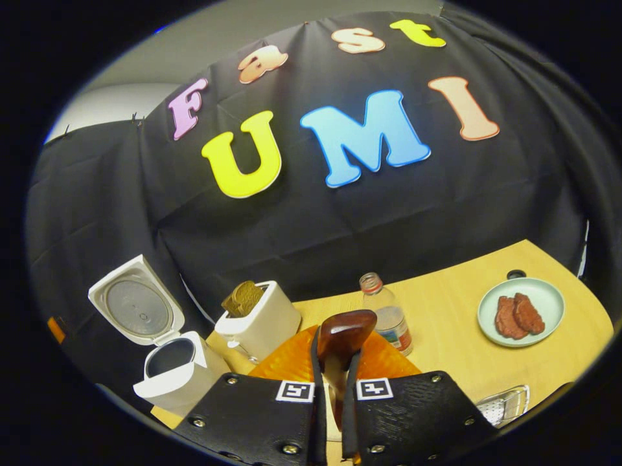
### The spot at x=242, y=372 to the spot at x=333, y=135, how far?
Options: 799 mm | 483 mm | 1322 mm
799 mm

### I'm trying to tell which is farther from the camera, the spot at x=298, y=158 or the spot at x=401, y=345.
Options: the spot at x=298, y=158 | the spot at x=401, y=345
the spot at x=298, y=158

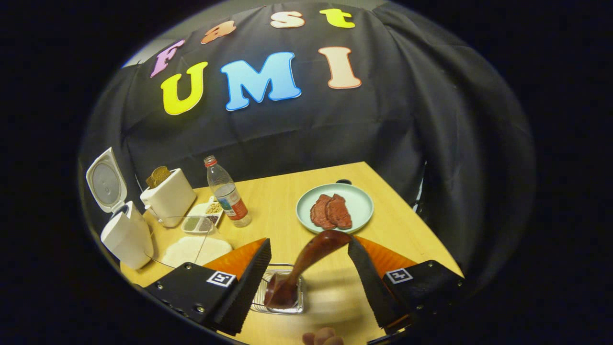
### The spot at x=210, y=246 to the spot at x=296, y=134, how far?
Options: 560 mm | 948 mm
560 mm

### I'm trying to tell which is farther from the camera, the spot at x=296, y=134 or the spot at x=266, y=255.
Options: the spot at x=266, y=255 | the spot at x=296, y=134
the spot at x=296, y=134

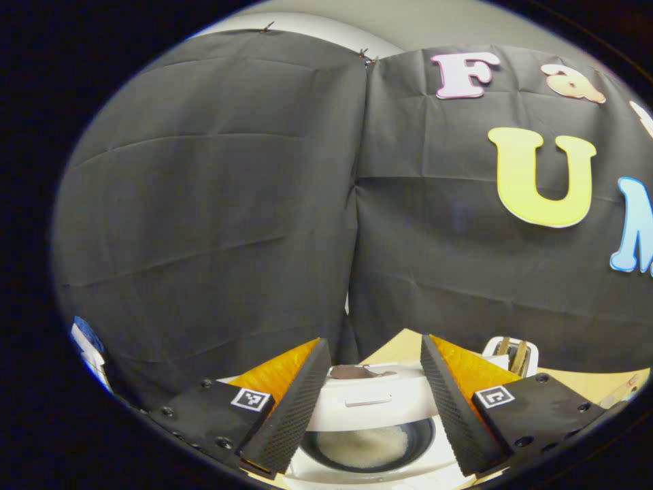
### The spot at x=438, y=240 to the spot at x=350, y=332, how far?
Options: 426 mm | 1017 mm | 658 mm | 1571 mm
658 mm

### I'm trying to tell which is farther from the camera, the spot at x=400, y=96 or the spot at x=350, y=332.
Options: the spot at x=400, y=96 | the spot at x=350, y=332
the spot at x=350, y=332

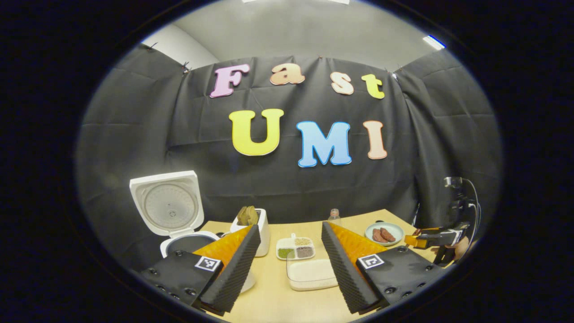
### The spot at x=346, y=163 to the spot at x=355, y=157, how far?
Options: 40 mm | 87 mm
87 mm

